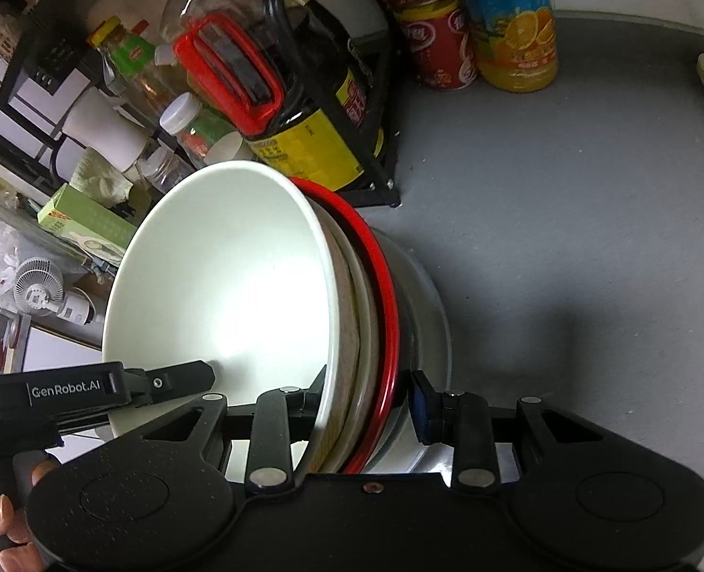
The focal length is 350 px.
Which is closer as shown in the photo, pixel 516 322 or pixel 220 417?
pixel 220 417

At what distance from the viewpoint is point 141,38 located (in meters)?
0.226

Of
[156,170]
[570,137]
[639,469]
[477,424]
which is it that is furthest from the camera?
[156,170]

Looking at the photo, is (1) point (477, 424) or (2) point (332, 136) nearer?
(1) point (477, 424)

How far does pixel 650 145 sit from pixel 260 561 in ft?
1.140

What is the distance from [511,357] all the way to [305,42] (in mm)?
250

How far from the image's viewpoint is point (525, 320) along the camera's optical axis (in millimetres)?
216

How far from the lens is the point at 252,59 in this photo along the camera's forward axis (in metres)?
0.190

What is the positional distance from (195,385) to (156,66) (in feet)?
0.956

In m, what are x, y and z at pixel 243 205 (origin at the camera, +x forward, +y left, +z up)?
(0.159, 0.052, 0.038)

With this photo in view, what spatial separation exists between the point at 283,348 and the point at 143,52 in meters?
0.302

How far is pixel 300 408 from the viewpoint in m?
0.102

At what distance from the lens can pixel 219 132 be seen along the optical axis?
29.2cm

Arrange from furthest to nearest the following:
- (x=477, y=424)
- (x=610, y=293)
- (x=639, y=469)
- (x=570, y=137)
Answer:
(x=570, y=137), (x=610, y=293), (x=477, y=424), (x=639, y=469)

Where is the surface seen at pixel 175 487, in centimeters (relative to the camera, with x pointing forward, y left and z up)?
(4.9, 3.1, -3.5)

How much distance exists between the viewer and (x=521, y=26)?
0.200m

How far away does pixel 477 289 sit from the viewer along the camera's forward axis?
238 millimetres

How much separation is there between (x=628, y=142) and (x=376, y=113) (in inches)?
8.53

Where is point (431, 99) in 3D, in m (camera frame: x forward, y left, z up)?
(0.312, -0.077, 0.187)

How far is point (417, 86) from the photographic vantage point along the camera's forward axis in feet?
1.069

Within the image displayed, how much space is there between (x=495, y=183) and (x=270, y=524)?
274 mm

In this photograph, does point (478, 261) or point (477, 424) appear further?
point (478, 261)

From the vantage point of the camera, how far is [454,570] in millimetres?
35
